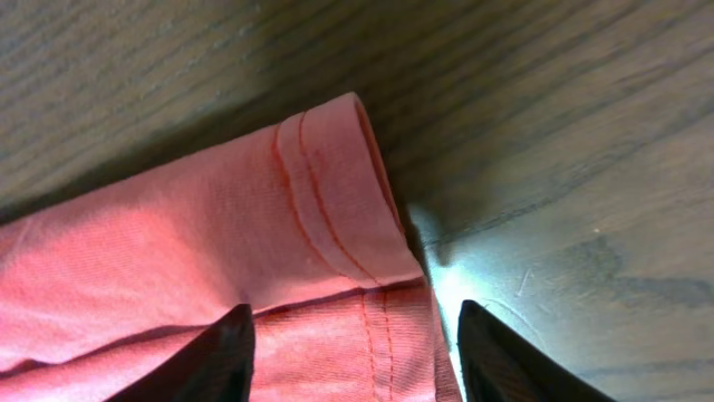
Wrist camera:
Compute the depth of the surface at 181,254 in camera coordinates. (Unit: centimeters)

9.4 cm

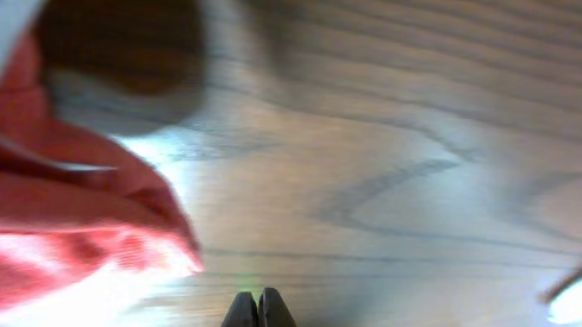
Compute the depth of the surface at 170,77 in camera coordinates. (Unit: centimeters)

10.3 cm

